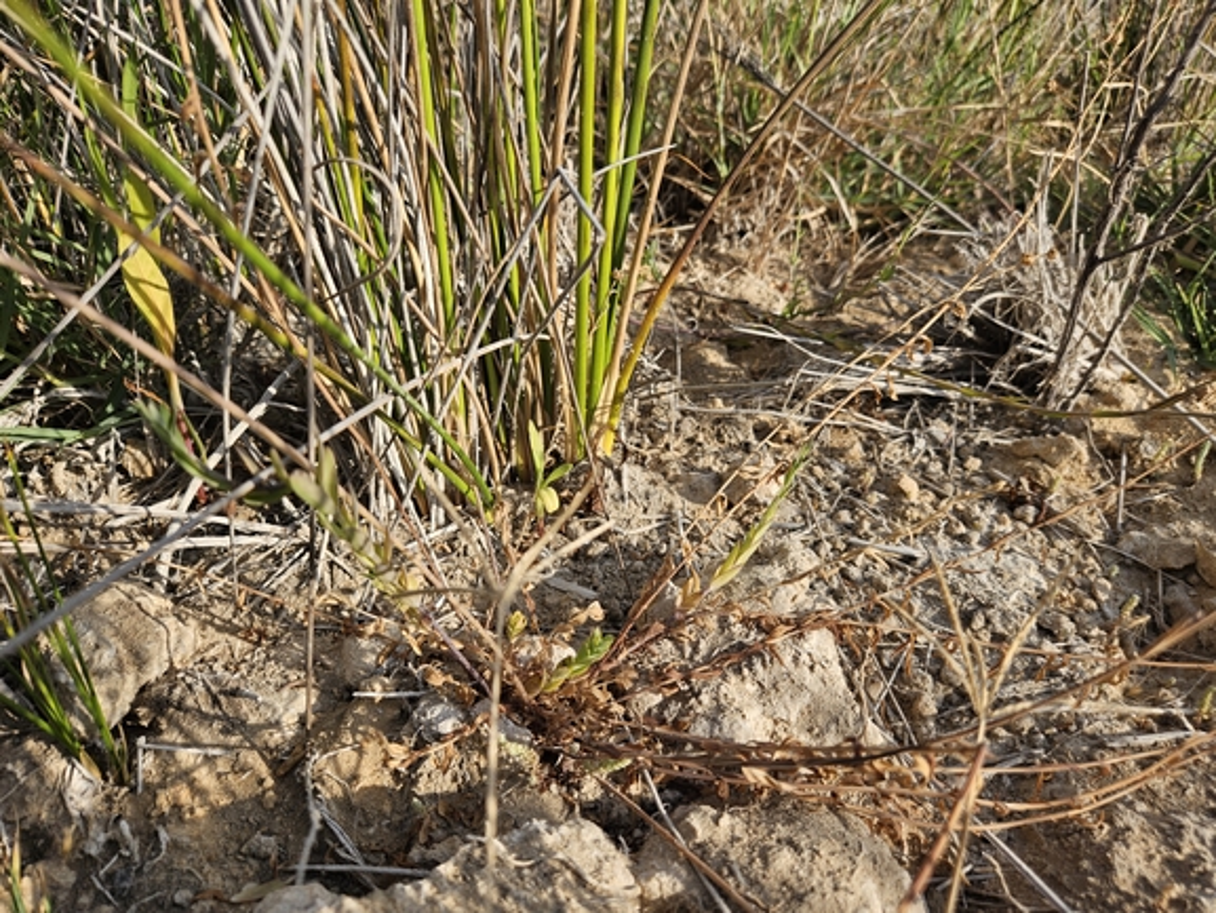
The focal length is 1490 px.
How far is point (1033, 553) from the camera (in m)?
0.66
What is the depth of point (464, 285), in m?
0.59
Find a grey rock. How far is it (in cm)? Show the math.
Position in the image: (774, 861)
Edge pixels: (639, 857), (907, 873)
Size in pixels = sqrt((907 - 639)^2 + (873 - 857)^2) = 268 px
Physical size ≈ 9.4 cm
Distance = focal length * physical size / size in pixels = 1490 * 9.4 / 268 = 52.3 cm
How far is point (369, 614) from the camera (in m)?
0.58
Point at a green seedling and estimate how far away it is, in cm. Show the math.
Position in the image: (757, 528)
Edge pixels: (709, 593), (810, 445)
Size in pixels = sqrt((810 - 709)^2 + (593 - 445)^2) = 179 px
Physical size ≈ 6.7 cm
Distance = focal length * physical size / size in pixels = 1490 * 6.7 / 179 = 55.8 cm
